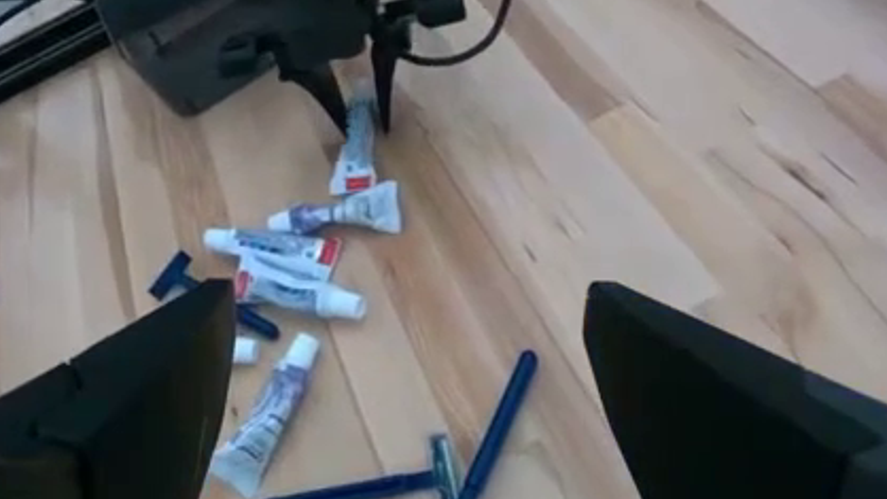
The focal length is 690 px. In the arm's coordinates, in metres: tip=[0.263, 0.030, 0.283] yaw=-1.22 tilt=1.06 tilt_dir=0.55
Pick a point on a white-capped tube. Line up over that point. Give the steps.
White-capped tube: at (368, 209)
Spot straight below the gripper: below the image
Error right in the image ≈ -0.091 m
Error up in the image ≈ 0.235 m
Image right, in the arm's axes = (cos(yaw), sin(yaw)) = (cos(-1.22), sin(-1.22)) = (0.344, -0.939)
Image up, in the arm's axes = (-sin(yaw), cos(yaw)) = (0.939, 0.344)
Move = error right × image right + error up × image up = -0.091 × (0.344, -0.939) + 0.235 × (0.939, 0.344) = (0.189, 0.166) m
Target = tip + move = (0.263, 0.030) + (0.189, 0.166) = (0.452, 0.196) m
Distance to move = √(0.189² + 0.166²) = 0.252 m
Lined up before moving (within 0.02 m)? 0.252 ≥ 0.02, so no
